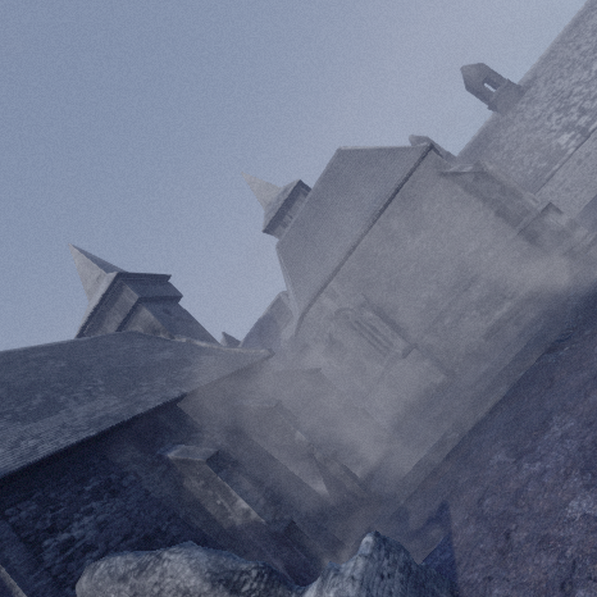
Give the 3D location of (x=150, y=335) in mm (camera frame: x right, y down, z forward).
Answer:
(-7455, 1914, 20509)

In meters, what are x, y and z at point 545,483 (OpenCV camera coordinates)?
(4.10, 3.09, 6.56)

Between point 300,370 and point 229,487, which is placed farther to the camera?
point 300,370

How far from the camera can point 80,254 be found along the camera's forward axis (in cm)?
2334

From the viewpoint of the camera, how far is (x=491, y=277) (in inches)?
708

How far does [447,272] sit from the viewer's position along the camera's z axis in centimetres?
1887

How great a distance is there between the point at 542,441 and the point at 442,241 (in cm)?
1235

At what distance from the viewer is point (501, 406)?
10.9 m

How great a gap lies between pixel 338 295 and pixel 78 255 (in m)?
14.8

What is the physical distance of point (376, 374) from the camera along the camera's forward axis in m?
21.1

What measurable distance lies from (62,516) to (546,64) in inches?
1541

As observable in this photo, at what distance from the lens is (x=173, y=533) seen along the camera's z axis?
343 inches

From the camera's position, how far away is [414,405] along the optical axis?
66.4 feet

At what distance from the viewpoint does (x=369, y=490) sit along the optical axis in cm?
1315

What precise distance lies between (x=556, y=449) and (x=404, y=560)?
347cm

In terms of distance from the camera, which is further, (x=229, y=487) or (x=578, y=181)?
(x=578, y=181)

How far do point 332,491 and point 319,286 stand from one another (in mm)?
10879

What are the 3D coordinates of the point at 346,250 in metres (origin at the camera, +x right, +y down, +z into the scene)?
(2.36, -2.28, 20.61)

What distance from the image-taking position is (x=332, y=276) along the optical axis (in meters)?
21.1

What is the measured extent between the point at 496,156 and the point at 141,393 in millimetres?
29724

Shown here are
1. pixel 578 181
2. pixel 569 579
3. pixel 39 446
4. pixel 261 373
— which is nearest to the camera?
pixel 569 579

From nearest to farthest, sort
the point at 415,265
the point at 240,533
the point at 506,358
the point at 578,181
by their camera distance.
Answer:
the point at 240,533 → the point at 506,358 → the point at 415,265 → the point at 578,181

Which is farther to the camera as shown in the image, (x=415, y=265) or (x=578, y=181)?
(x=578, y=181)
